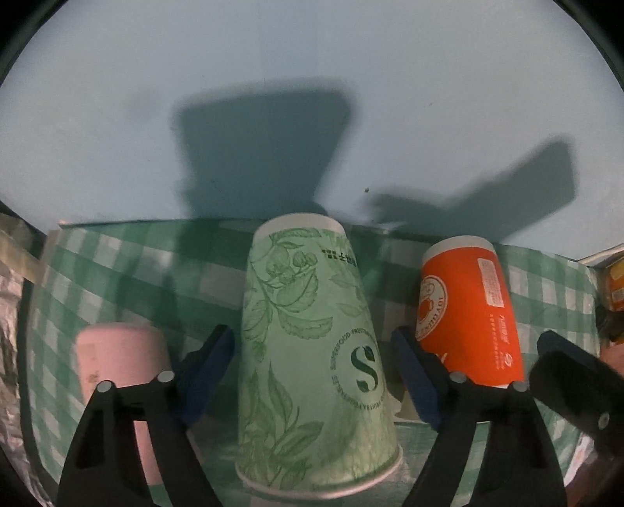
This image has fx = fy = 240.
Between the spot at (376, 405) and the spot at (387, 265), the greater distance from the camera belongs to the spot at (387, 265).
Looking through the camera, the spot at (408, 360) is about 91 mm away.
From the lens, the spot at (233, 218) is about 183 mm away.
Looking at the spot at (138, 228) and the spot at (459, 128), the camera sits closer to the spot at (459, 128).
Measured in 3D, the distance from the spot at (387, 265) to the spot at (408, 360) is 93 mm.
The estimated depth of the spot at (372, 101) from the camera is 88 mm.
From the spot at (372, 101) to the spot at (459, 128) it is 49 mm.
